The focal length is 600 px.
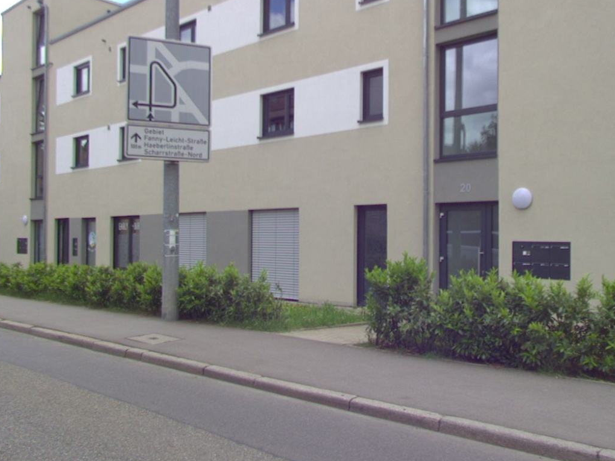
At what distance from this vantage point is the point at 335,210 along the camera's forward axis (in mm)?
15002

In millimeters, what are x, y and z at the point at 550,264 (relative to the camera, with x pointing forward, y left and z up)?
(11260, -4627, -636)

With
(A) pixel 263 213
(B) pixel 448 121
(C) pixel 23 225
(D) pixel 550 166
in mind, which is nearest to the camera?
(D) pixel 550 166

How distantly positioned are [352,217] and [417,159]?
2247mm

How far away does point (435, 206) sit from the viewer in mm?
13017

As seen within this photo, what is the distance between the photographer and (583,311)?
6321mm

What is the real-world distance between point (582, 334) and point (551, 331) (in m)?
0.32

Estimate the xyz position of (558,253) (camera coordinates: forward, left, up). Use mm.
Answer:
(11135, -4736, -415)

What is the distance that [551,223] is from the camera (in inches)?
444

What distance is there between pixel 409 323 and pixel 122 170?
54.9 feet

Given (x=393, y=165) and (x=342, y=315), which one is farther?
(x=393, y=165)

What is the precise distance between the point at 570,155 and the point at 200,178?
11.2 m

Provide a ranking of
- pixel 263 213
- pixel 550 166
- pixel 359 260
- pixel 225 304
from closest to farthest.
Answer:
pixel 225 304, pixel 550 166, pixel 359 260, pixel 263 213

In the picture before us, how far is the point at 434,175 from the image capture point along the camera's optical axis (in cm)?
1302

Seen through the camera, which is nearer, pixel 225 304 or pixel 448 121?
pixel 225 304

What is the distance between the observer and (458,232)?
13.1 meters

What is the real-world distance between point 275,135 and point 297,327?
7.81 m

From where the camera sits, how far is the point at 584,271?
35.6 feet

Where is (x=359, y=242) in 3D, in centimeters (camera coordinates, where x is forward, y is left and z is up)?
(1468, -129, -29)

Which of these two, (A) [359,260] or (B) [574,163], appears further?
(A) [359,260]

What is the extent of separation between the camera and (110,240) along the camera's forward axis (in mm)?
22724

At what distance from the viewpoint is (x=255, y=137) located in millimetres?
17161

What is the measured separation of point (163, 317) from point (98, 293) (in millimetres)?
2611
